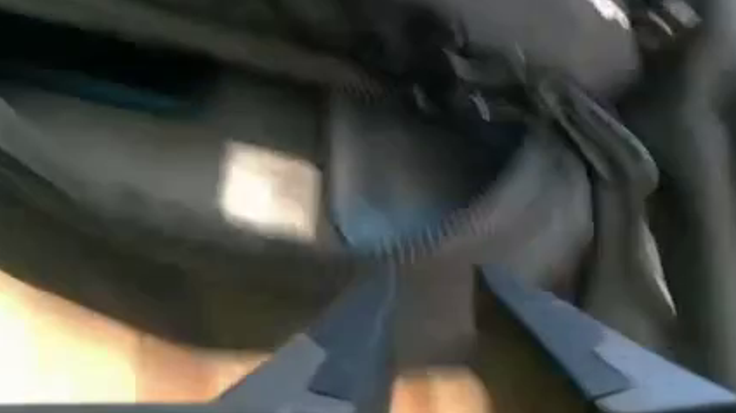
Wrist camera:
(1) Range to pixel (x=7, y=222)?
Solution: 0.224 meters
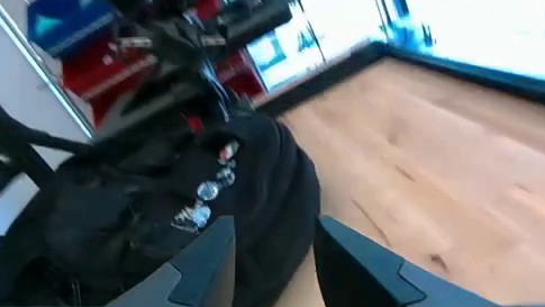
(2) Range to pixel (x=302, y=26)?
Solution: 2.969 meters
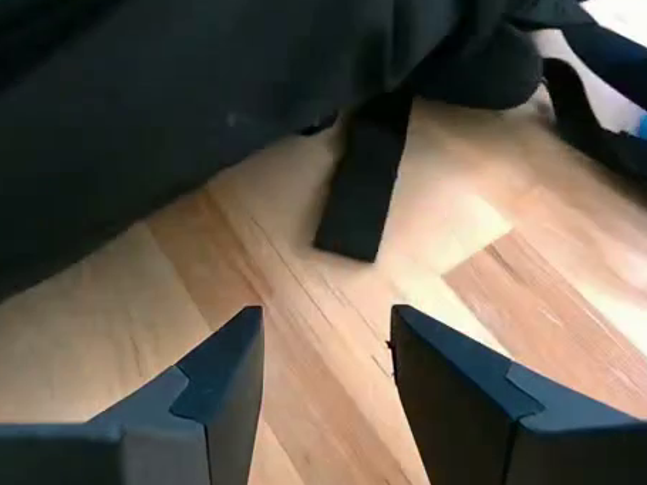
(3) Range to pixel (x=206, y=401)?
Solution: 0.060 meters
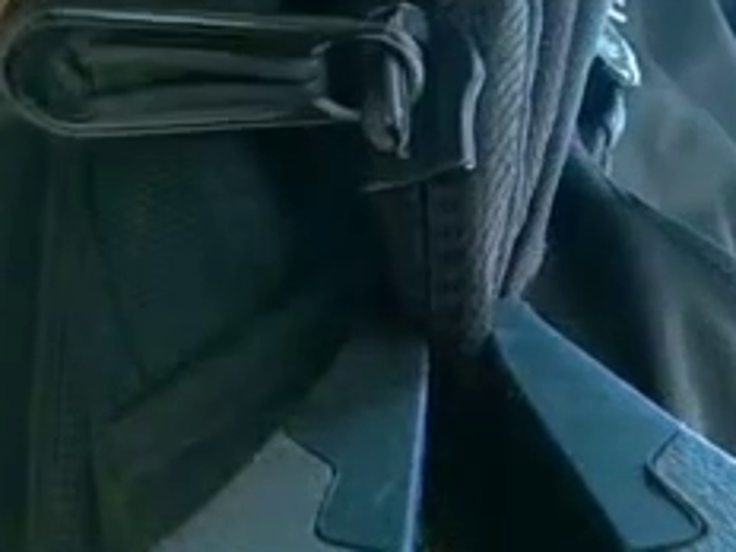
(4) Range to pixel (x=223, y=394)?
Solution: 0.115 meters
